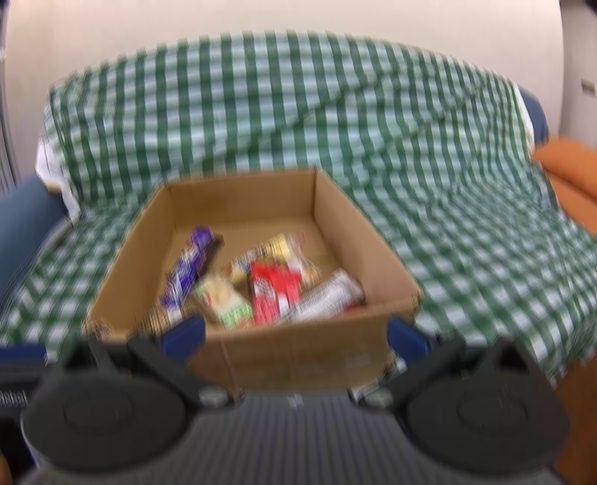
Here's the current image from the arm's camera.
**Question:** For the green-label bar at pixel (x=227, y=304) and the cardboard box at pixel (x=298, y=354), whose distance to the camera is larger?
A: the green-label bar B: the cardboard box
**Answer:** A

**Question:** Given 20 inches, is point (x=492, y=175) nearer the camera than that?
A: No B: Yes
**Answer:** A

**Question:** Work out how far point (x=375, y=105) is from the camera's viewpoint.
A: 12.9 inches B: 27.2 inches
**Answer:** B

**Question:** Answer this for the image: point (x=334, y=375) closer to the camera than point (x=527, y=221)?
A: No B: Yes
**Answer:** B

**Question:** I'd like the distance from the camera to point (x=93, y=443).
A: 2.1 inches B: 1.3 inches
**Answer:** B

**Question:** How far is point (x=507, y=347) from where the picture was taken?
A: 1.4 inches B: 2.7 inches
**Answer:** B

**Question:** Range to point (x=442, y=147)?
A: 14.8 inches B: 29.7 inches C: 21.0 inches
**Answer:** B

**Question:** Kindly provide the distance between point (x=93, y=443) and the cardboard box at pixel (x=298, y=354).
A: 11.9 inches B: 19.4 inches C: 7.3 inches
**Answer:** C

